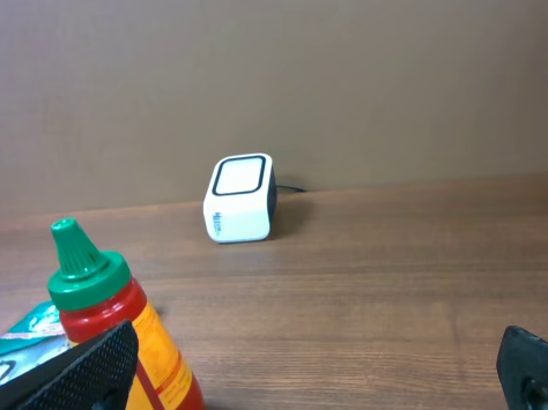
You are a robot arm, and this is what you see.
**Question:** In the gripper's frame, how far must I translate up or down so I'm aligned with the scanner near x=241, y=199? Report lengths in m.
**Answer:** Down 0.128 m

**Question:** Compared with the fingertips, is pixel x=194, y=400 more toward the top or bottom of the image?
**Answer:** Bottom

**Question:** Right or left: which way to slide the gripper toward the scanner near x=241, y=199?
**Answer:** Left

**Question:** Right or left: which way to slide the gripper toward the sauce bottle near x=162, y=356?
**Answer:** Left

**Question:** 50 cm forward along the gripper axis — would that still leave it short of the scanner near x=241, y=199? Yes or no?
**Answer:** No

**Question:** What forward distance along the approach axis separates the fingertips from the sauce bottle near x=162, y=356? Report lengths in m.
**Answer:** 0.107 m

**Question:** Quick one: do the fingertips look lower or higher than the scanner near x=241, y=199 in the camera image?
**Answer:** Lower

